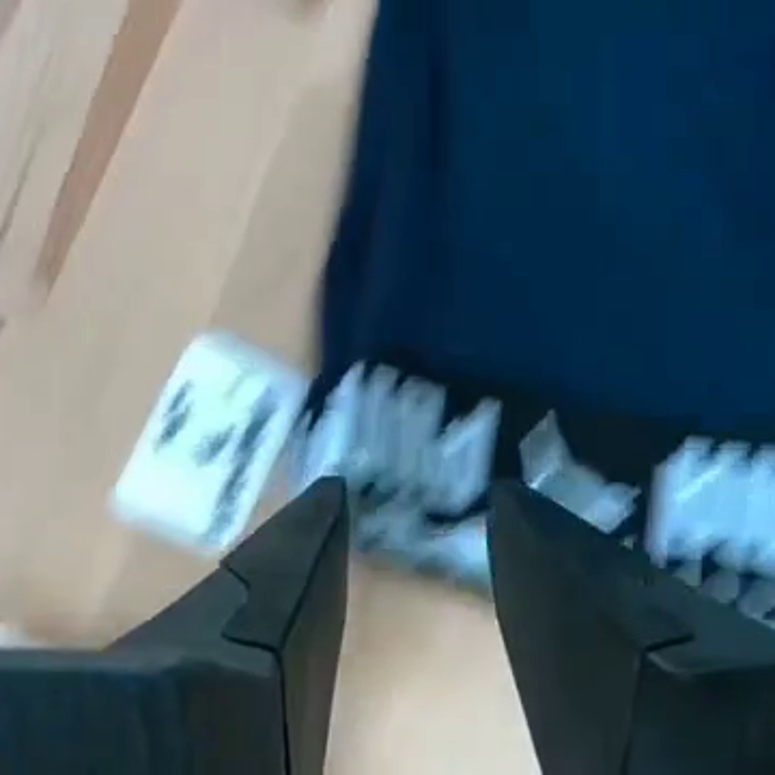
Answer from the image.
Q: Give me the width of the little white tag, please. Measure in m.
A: 0.036 m
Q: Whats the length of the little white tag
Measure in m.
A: 0.057 m
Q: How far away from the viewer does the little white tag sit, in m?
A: 0.194 m
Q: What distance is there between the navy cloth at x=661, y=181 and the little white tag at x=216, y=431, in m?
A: 0.157 m
